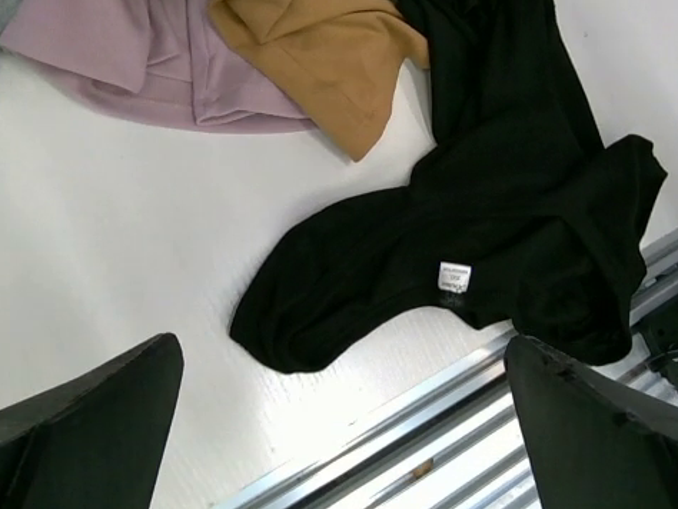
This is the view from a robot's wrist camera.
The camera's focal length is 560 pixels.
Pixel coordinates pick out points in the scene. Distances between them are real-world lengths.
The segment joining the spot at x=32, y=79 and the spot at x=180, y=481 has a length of 26.8 cm.
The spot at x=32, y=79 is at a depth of 35.8 cm.
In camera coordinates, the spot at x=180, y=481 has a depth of 33.9 cm.
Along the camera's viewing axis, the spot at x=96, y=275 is 34.8 cm out.
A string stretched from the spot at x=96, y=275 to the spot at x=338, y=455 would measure 19.3 cm.
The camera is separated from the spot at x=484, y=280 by 37.1 cm.
